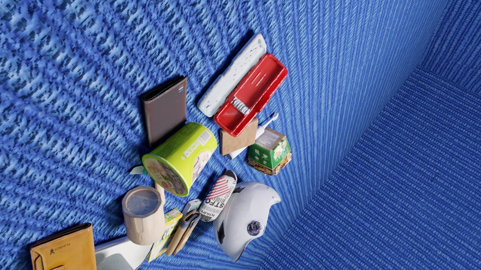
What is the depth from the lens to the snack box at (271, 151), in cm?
106.6
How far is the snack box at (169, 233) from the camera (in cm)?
90.8
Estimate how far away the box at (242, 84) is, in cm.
75.1
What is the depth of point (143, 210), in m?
0.690
